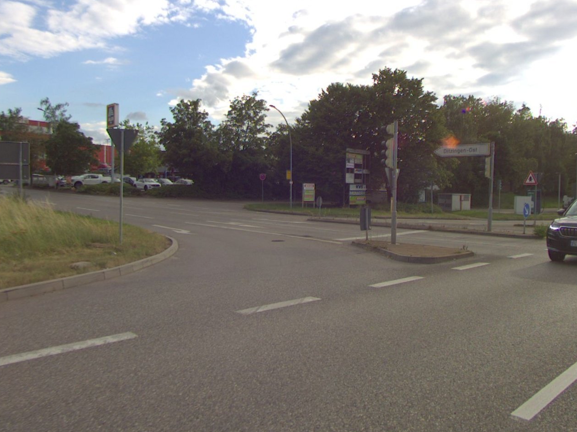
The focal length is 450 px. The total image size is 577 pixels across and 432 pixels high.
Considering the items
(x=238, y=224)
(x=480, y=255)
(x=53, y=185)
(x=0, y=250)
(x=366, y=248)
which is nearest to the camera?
(x=0, y=250)

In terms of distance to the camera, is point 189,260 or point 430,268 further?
point 189,260

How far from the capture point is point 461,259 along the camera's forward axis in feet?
38.5

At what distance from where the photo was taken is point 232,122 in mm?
58006

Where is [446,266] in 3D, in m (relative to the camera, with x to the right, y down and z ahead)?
(3.55, 1.09, 10.47)

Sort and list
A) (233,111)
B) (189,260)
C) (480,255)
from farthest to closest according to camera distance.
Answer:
(233,111) → (480,255) → (189,260)

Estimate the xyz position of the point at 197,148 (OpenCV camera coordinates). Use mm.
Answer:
(-10187, -7314, 49918)

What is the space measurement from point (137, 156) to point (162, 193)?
17.8 m

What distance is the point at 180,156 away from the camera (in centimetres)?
4862

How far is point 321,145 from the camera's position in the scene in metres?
39.9

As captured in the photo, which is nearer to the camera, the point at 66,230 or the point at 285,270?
the point at 285,270

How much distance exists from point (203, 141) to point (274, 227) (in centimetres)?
3144

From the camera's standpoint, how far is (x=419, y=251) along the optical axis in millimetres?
11979

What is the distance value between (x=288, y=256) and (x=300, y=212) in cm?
2181

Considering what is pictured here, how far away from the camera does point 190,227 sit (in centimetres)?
2116

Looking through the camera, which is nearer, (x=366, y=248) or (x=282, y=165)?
(x=366, y=248)

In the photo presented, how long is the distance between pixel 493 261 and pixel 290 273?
5336 millimetres

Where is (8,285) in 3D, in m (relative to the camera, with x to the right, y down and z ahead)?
(-4.31, 1.04, 6.80)

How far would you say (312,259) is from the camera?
1150 cm

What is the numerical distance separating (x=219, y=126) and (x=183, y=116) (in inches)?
173

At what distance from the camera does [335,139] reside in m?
39.9

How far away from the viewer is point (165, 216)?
27054 mm

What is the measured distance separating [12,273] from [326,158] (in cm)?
3244
